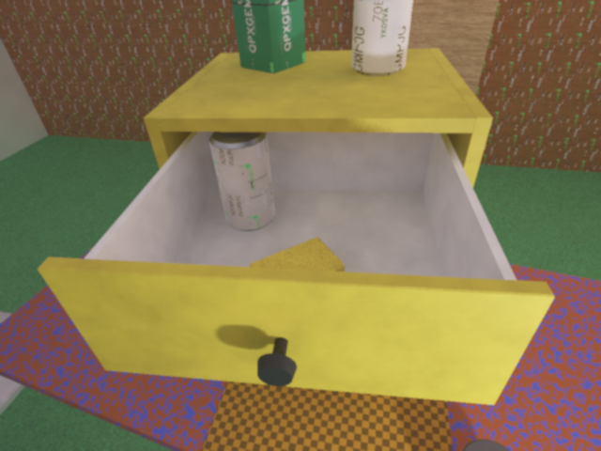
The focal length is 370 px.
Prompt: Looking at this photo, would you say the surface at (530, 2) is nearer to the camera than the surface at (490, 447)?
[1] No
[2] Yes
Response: [1]

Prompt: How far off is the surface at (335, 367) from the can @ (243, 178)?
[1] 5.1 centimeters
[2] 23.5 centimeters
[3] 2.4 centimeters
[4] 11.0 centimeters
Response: [2]

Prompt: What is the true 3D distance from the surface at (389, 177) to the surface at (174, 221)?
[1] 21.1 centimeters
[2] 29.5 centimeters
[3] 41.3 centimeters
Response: [2]

